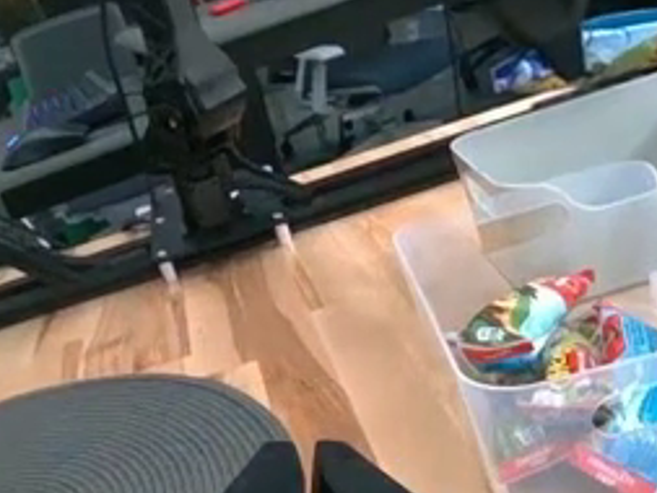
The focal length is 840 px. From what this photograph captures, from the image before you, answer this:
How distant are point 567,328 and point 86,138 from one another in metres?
0.860

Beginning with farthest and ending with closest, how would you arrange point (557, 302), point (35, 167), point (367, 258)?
point (35, 167) → point (367, 258) → point (557, 302)

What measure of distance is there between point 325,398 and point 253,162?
1.107ft

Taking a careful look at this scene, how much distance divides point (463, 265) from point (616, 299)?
0.093 m

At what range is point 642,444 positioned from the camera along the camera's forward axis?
1.078ft

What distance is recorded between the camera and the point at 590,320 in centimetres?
42.9

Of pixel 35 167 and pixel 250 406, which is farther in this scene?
pixel 35 167

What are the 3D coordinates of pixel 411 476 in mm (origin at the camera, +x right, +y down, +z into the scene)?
(39, 110, 401)

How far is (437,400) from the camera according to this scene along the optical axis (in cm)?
45.9

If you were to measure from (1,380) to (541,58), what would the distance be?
0.453m

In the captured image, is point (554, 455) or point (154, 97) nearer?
point (554, 455)

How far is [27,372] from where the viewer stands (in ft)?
2.066

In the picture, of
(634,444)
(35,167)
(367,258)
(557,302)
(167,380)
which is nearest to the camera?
(634,444)

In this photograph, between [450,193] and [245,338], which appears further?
[450,193]

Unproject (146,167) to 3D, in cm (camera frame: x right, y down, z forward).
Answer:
(-16.2, -6.9, 73.9)

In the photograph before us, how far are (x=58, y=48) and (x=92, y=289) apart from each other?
1.784 meters

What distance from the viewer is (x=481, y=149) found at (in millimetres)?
603

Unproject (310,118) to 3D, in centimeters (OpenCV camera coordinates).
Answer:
(-8.7, -51.5, 351.2)

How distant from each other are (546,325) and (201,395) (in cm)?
21.9

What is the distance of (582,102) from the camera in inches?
23.97

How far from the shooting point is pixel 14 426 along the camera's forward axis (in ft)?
1.795

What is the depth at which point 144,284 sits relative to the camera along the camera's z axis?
0.750 metres

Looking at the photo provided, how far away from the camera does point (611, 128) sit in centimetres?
61.6
